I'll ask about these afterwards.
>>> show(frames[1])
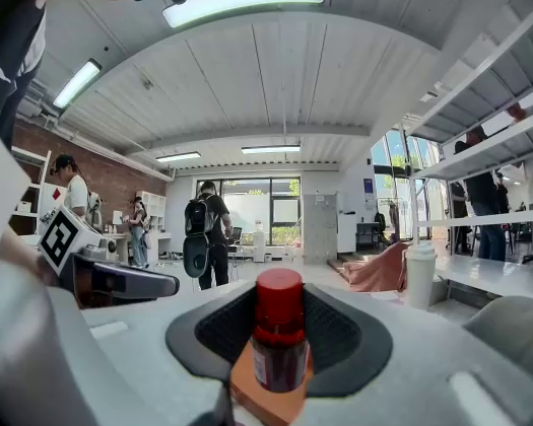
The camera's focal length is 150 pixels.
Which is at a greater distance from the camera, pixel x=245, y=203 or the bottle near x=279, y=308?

Pixel x=245, y=203

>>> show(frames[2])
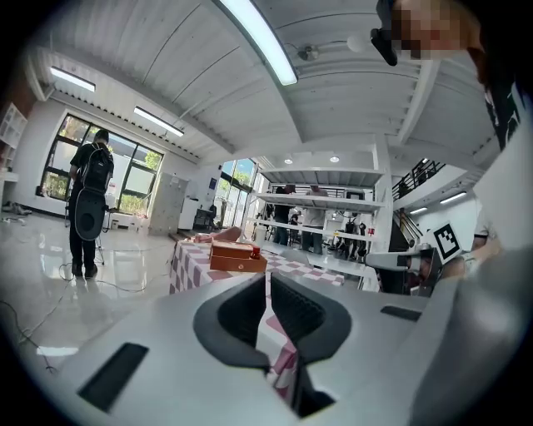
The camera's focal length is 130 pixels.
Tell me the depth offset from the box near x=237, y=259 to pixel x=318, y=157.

21.2 ft

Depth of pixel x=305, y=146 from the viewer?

7.7 ft

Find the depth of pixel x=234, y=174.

20.4 ft

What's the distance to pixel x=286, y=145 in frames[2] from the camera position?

8.3 ft

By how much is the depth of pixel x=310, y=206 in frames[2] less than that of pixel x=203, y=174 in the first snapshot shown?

8.4 ft

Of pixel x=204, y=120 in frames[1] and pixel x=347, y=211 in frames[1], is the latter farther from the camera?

Yes

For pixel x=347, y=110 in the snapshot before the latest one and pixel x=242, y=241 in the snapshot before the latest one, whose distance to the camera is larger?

Pixel x=242, y=241 in the snapshot before the latest one

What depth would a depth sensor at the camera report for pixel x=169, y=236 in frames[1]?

15.0 ft

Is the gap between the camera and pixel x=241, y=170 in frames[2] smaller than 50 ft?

Yes

